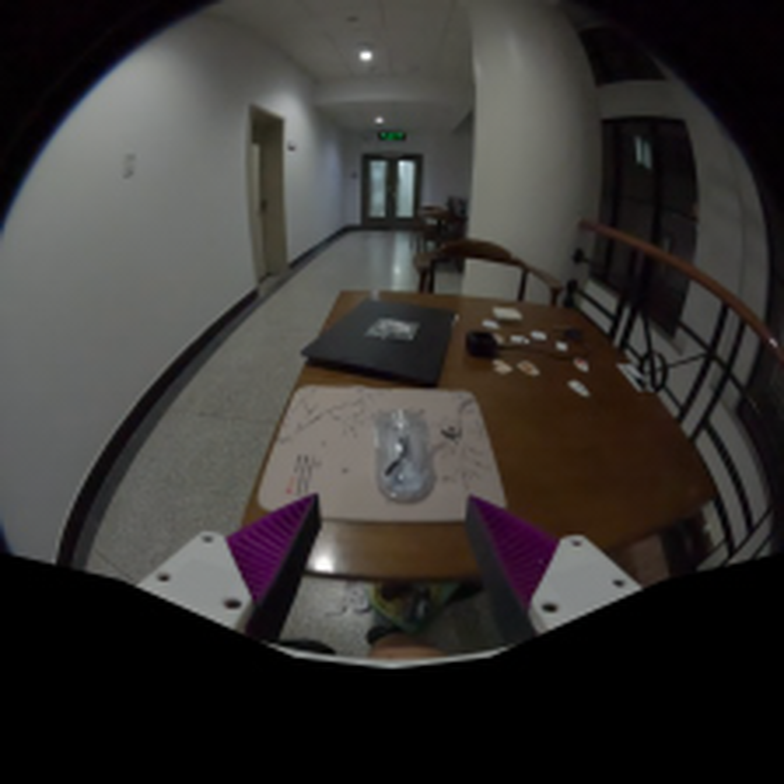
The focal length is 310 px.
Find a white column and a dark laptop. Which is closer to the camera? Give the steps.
White column: pixel (537, 152), depth ~ 109.2 cm
Dark laptop: pixel (397, 341), depth ~ 55.2 cm
Depths: 55.2 < 109.2
Closer: dark laptop
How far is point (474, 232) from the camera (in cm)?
170.4
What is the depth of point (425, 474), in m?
0.33
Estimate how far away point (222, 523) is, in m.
0.99
